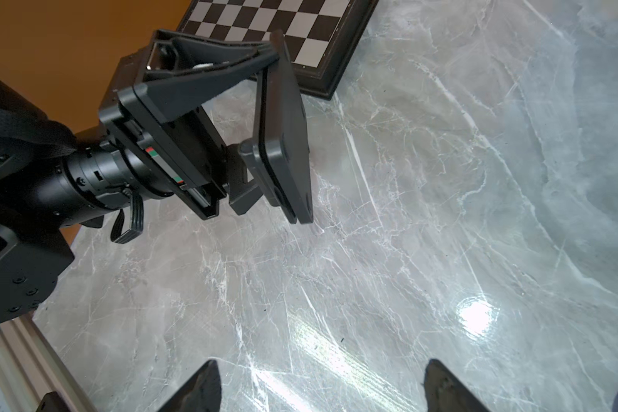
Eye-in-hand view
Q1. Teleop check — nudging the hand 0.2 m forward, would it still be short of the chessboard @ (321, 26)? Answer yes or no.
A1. Yes.

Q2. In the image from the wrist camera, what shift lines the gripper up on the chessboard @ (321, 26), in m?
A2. left: 0.005 and up: 0.154

